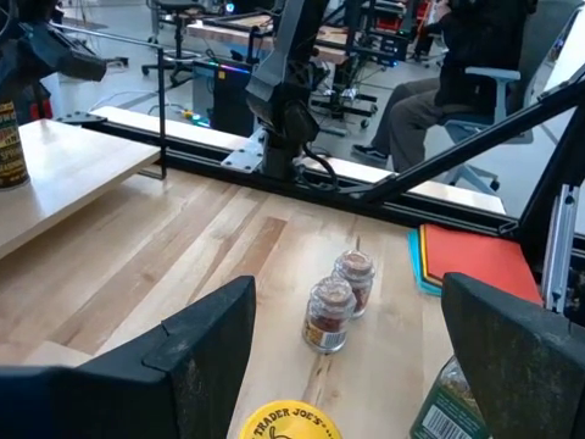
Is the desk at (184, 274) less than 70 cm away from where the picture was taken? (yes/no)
Yes
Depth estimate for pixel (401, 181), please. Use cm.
About 52.3 cm
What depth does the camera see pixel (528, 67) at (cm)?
About 209.0 cm
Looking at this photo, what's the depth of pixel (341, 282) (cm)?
About 34.7 cm
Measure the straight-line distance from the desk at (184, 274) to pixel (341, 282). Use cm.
About 17.1 cm
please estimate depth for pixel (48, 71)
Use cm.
About 37.5 cm
